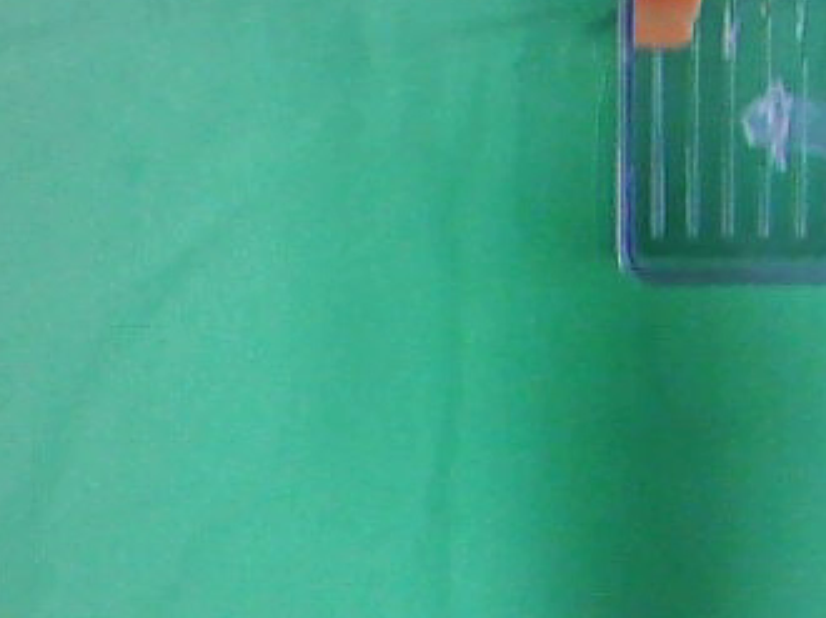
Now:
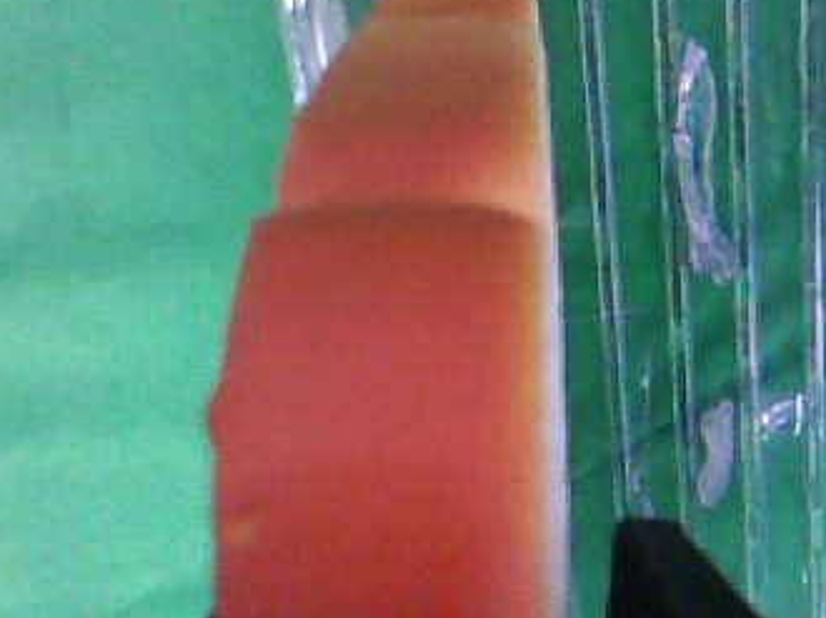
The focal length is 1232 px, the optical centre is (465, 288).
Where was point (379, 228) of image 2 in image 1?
out of view
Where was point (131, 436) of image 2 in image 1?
out of view
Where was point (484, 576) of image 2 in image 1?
moved
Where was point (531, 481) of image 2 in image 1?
moved
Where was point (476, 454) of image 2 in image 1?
out of view
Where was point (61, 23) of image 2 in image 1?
out of view
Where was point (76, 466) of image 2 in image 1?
out of view
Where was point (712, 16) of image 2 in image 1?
out of view
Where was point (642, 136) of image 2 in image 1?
out of view
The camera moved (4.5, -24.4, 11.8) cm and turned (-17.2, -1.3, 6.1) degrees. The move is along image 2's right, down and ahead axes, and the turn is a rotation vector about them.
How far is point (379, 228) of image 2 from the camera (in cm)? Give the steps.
Match in image 1: out of view, so can't triangulate
Estimated depth ≈ 7.3 cm
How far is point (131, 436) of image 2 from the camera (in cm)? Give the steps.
Match in image 1: out of view, so can't triangulate
Estimated depth ≈ 21.0 cm
